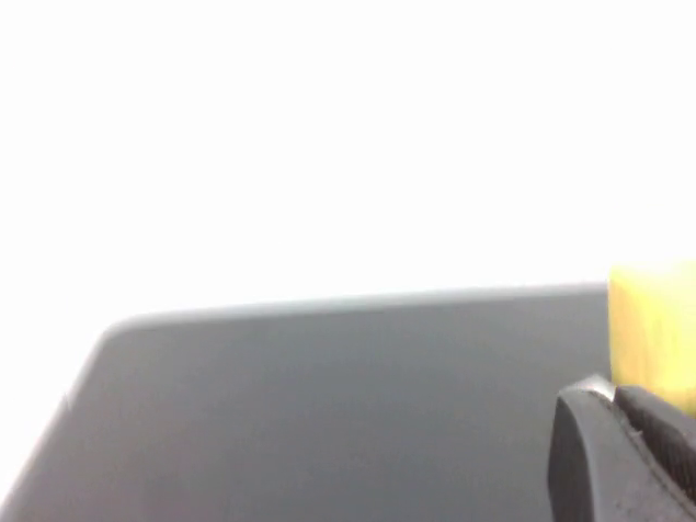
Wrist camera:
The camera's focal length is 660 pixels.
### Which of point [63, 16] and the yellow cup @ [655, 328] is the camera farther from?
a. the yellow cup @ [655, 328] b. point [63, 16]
b

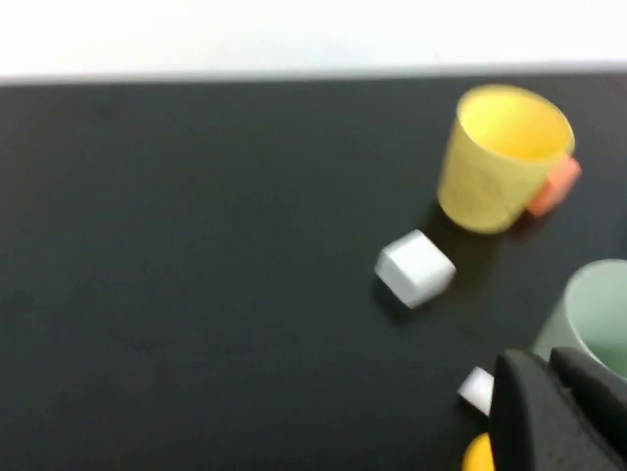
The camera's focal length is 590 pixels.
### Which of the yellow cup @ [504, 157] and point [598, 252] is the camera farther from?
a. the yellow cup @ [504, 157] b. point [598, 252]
b

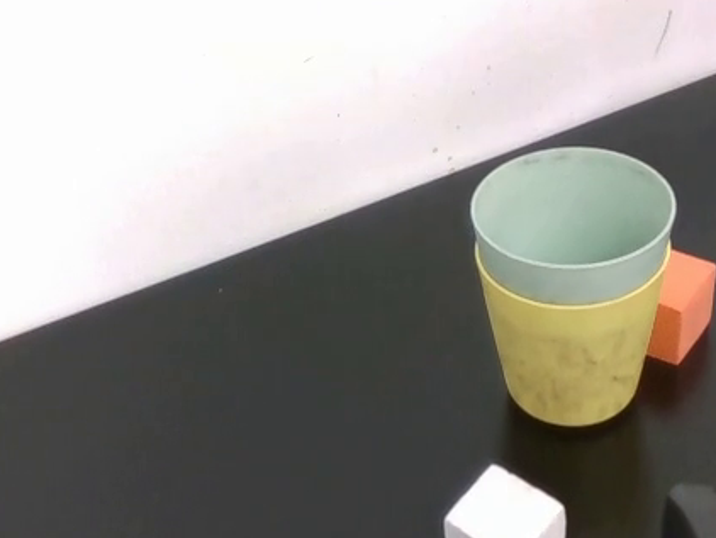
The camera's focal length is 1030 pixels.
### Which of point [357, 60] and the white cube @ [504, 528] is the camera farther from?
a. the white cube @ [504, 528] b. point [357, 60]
b

